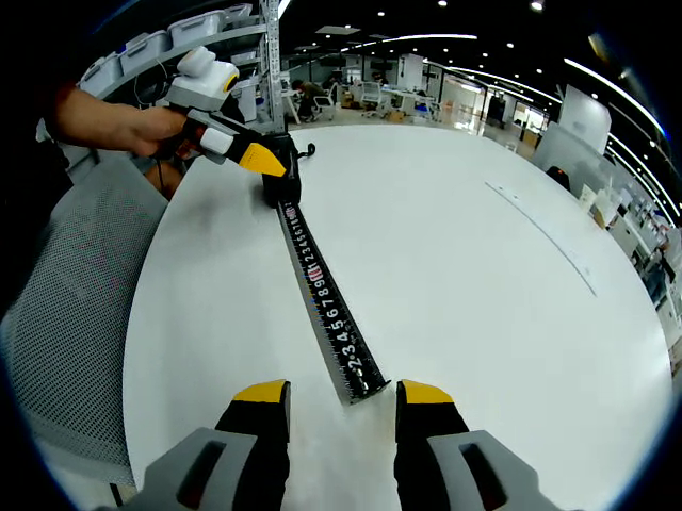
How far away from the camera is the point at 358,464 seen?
9.8 centimetres

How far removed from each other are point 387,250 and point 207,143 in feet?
0.708

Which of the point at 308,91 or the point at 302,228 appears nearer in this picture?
the point at 302,228

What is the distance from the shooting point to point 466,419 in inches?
4.44

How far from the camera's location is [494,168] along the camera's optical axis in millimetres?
430

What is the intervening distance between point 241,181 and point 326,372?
324 mm

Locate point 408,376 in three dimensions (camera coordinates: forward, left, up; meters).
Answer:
(0.137, -0.044, -0.072)

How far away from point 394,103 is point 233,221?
4876 millimetres

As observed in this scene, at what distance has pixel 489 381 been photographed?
0.425 ft

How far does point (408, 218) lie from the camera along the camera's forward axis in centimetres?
25.3

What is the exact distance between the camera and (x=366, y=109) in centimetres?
379.9

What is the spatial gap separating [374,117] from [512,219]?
4.506 meters

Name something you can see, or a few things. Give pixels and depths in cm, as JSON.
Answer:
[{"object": "blade", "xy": [322, 302], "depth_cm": 16.7}]

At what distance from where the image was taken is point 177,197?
1.024 feet

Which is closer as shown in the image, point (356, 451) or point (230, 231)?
point (356, 451)

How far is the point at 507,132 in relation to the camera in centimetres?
344.6

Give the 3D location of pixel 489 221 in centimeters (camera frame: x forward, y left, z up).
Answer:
(26.3, -20.4, 6.8)

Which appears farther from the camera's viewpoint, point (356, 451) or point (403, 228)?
point (403, 228)
